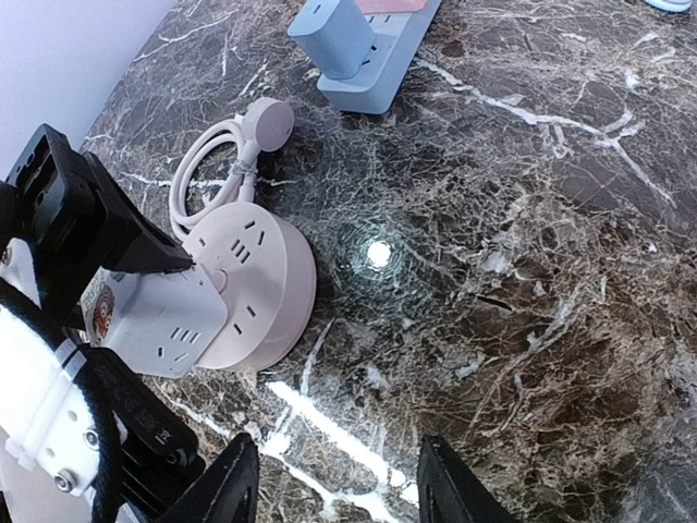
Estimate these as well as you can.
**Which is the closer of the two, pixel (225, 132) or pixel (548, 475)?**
Pixel (548, 475).

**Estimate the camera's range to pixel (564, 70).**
Around 6.7 inches.

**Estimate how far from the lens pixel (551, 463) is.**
Around 5.0 inches.

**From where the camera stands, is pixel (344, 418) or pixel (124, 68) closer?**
Pixel (344, 418).

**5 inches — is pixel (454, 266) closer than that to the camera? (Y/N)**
N.

